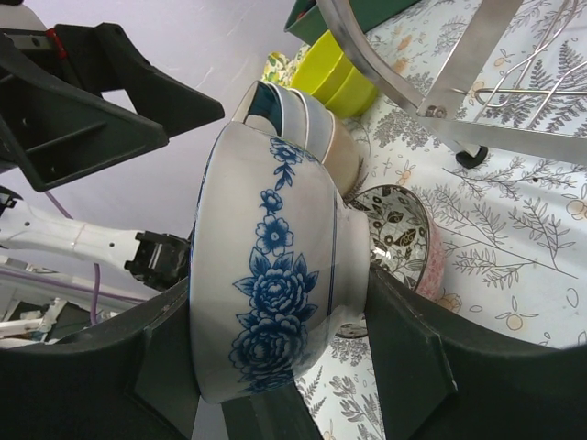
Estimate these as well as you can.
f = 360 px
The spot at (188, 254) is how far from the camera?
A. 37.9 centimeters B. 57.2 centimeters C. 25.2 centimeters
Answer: B. 57.2 centimeters
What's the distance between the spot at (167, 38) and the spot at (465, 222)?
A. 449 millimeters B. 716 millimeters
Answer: B. 716 millimeters
